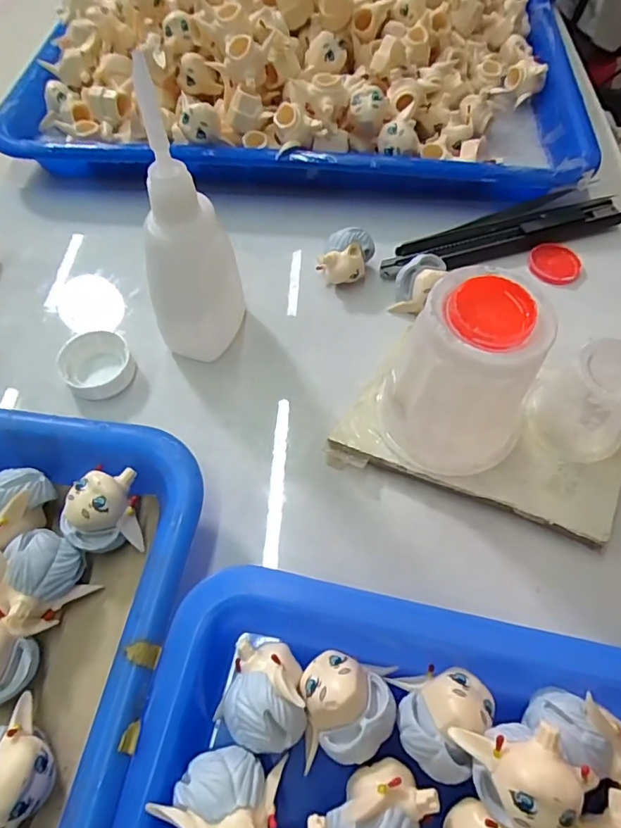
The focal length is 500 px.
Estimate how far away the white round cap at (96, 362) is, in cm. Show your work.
Opposite edges: (57, 366), (136, 366)
Actual size ~ 3.5 cm
Size in pixels = 136 - 57 = 79 px
Depth = focal length * actual size / size in pixels = 500 * 3.5 / 79 = 22.2 cm
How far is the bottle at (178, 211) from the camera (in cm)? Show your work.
Opposite edges: (139, 50), (202, 362)
Actual size ~ 12.1 cm
Size in pixels = sqrt((202 - 139)**2 + (362 - 50)**2) = 318 px
Depth = focal length * actual size / size in pixels = 500 * 12.1 / 318 = 19.0 cm
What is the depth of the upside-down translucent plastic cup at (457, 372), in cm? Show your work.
Opposite edges: (502, 271), (426, 473)
Actual size ~ 7.6 cm
Size in pixels = sqrt((502 - 426)**2 + (473 - 271)**2) = 216 px
Depth = focal length * actual size / size in pixels = 500 * 7.6 / 216 = 17.6 cm
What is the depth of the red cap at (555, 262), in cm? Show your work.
Opposite edges: (528, 264), (582, 265)
Actual size ~ 2.8 cm
Size in pixels = sqrt((582 - 528)**2 + (265 - 264)**2) = 54 px
Depth = focal length * actual size / size in pixels = 500 * 2.8 / 54 = 25.9 cm
